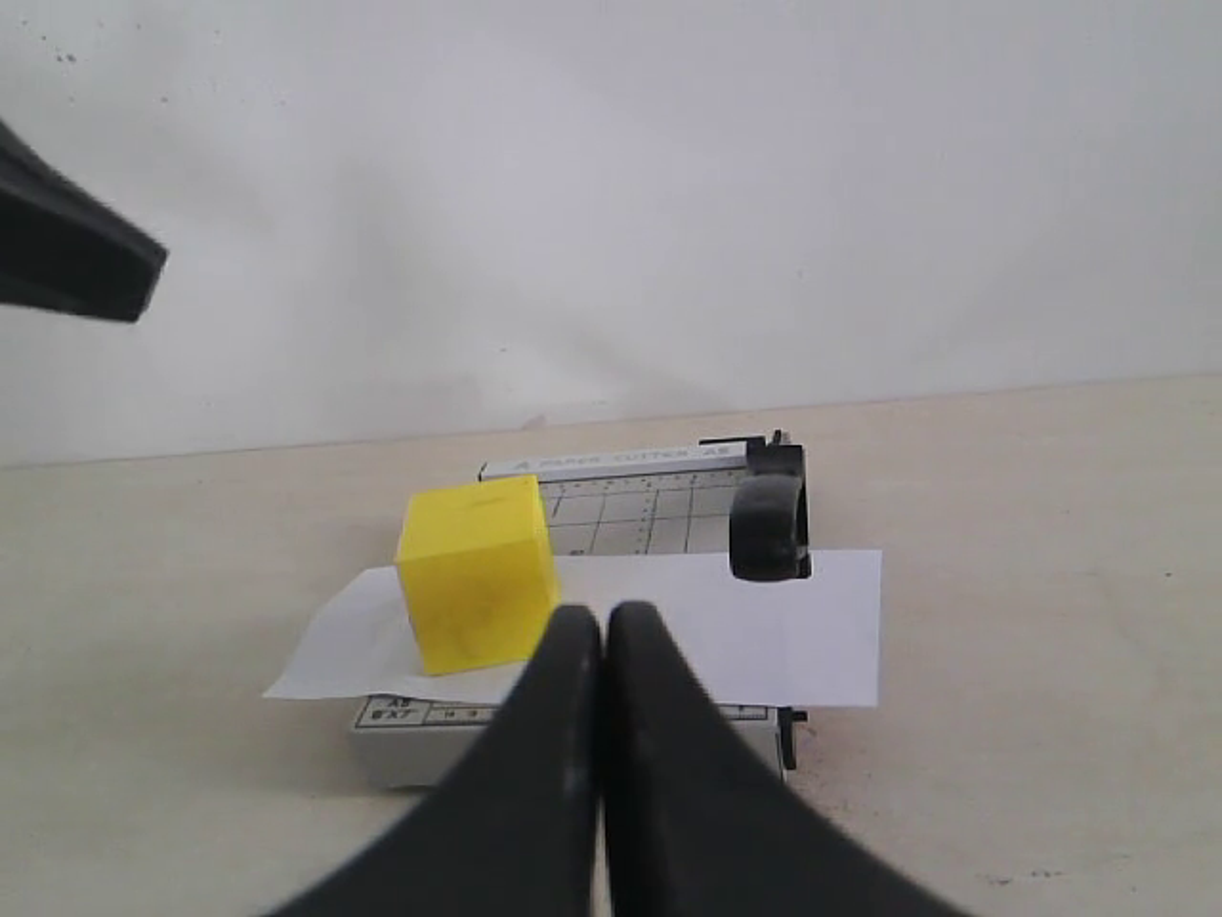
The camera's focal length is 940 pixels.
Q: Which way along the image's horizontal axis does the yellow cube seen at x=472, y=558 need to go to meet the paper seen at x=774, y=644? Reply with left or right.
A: Right
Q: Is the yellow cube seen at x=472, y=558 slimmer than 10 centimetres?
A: Yes
